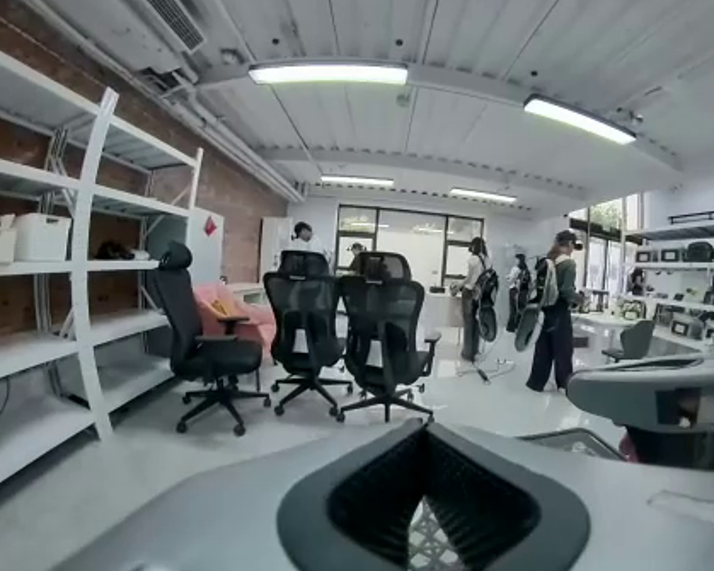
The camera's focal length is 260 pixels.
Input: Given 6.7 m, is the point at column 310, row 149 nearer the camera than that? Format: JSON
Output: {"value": true}
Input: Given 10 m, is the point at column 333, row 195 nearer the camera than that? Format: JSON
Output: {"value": true}
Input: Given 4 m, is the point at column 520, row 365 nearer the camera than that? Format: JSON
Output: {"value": true}
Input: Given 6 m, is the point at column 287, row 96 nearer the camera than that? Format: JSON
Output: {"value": true}
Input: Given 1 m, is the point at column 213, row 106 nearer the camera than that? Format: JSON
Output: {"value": false}
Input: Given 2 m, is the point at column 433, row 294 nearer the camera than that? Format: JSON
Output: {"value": false}
